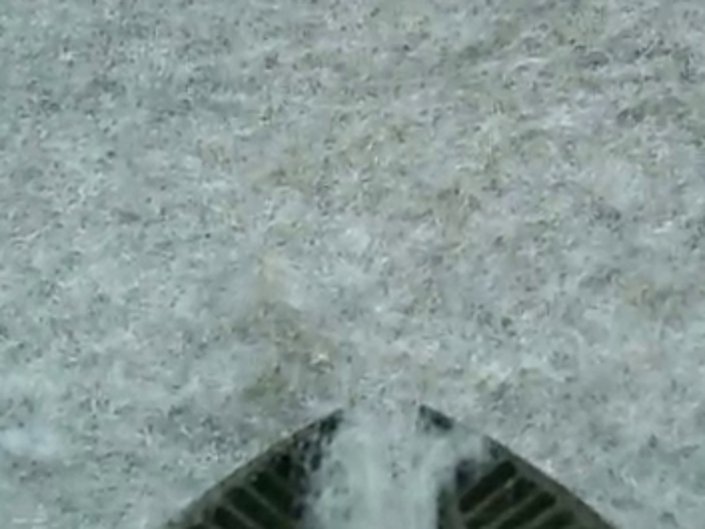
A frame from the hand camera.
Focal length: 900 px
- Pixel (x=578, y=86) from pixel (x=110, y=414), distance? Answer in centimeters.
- 11.7 centimeters
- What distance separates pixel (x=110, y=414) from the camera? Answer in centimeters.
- 17.5 centimeters
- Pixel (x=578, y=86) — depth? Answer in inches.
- 7.5 inches
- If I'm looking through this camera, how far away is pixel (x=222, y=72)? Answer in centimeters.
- 20.3 centimeters
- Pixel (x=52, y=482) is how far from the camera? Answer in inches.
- 6.7 inches
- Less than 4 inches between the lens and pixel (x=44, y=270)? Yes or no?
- no
